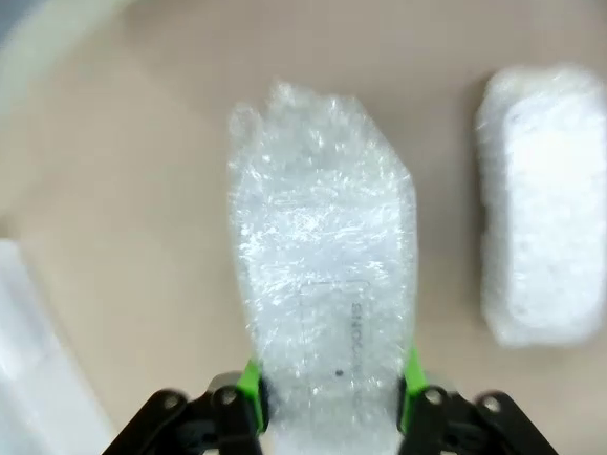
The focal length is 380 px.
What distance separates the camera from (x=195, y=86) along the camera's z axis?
26.5 cm

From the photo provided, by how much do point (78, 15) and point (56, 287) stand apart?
0.277 m

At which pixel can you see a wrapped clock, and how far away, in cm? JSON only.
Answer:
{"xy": [323, 264], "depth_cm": 10.8}

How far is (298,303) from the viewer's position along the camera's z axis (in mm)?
111

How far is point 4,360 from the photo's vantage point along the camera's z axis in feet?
1.072

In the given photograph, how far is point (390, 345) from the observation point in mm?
111

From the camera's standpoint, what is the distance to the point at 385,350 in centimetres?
11.1

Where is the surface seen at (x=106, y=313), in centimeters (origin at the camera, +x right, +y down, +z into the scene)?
(-19.3, 8.3, 33.1)

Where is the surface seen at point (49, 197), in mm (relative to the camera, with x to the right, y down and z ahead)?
(-253, -32, 319)

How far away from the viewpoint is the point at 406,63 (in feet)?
0.756

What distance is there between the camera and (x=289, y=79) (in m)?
0.249

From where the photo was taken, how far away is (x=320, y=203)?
10.4 cm

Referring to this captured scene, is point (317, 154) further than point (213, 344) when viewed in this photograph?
No

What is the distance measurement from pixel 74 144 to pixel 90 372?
9.69 inches

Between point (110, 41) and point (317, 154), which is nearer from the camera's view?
point (317, 154)

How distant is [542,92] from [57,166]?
1.291 feet

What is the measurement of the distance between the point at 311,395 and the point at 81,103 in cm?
31.5

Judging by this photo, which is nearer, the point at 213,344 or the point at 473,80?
the point at 473,80
